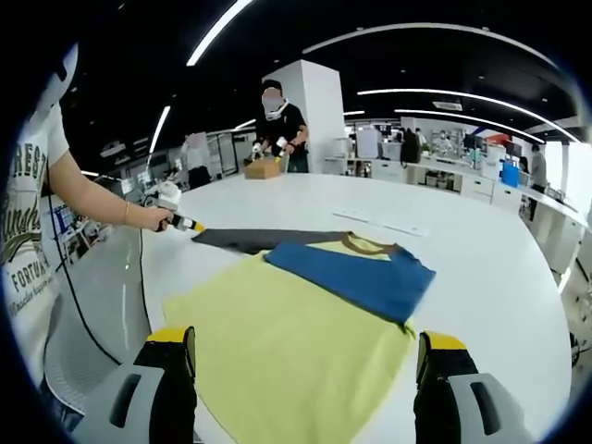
Which is farther from the spot the photo was taken from, pixel (340, 368) or the blue sleeve at (356, 277)?
[A] pixel (340, 368) [B] the blue sleeve at (356, 277)
[B]
Which is farther from the spot the photo was taken from, pixel (382, 364) or the yellow garment at (287, 347)?
[A] pixel (382, 364) [B] the yellow garment at (287, 347)
[B]
Which is farther from the spot the photo was taken from, pixel (389, 219) or pixel (333, 167)?
[A] pixel (333, 167) [B] pixel (389, 219)
[A]
Is pixel (368, 174) less than 600 cm away from where the picture was taken?
[A] No [B] Yes
[B]
